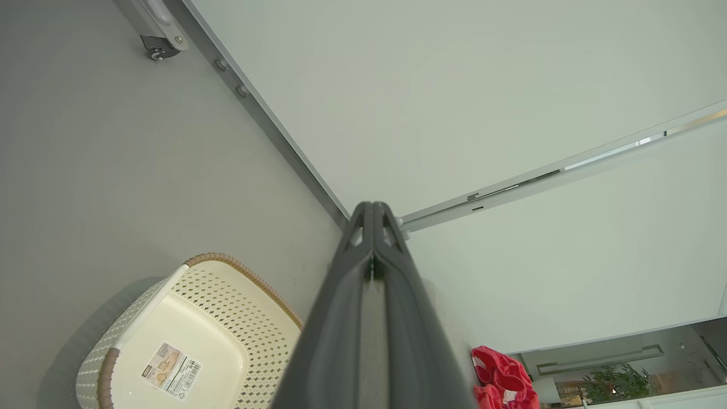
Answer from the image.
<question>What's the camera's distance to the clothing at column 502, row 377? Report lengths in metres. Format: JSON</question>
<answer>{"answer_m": 0.582}</answer>
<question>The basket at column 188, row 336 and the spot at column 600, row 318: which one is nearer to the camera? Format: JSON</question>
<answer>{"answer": "basket at column 188, row 336"}</answer>
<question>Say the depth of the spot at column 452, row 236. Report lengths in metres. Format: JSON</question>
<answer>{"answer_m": 0.963}</answer>
